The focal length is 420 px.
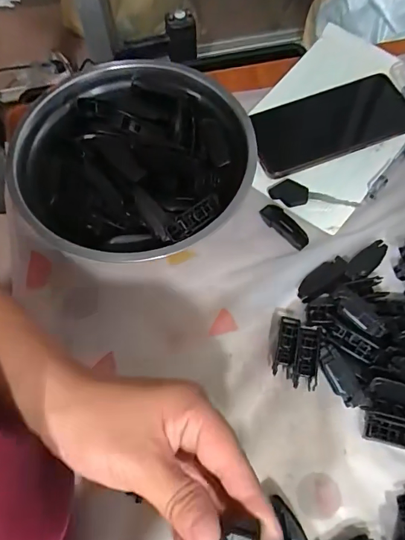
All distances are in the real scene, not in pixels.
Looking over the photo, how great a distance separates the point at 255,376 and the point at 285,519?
4.02 inches

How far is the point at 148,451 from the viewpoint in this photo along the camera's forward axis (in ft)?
0.637

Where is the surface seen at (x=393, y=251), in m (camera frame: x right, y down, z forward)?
(0.171, -0.016, 0.375)

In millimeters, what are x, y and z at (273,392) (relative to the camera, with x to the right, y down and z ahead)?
(57, 98, 333)

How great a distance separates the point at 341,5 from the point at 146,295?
0.906m

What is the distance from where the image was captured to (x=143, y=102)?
40.0 cm

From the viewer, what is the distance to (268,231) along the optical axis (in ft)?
1.264

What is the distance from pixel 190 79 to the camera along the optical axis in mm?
397

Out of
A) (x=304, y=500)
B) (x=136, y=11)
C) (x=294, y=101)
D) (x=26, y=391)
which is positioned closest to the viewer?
(x=26, y=391)

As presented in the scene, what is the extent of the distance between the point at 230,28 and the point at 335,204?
1.134 m

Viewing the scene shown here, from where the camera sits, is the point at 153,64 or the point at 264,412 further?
the point at 153,64

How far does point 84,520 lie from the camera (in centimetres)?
29.3

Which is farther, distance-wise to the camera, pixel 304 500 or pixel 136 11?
pixel 136 11

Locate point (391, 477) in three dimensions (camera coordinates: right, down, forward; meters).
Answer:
(0.140, 0.154, 0.303)

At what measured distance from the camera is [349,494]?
0.299m

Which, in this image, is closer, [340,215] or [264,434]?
[264,434]

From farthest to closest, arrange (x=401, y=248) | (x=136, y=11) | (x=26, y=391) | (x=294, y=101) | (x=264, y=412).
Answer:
1. (x=136, y=11)
2. (x=294, y=101)
3. (x=401, y=248)
4. (x=264, y=412)
5. (x=26, y=391)

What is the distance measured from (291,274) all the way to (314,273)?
0.77 inches

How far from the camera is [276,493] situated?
302 mm

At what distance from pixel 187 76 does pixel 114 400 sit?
12.21 inches

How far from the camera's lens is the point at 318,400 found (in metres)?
0.324

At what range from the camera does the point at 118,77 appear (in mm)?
406

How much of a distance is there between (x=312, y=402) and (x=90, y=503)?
0.589 ft
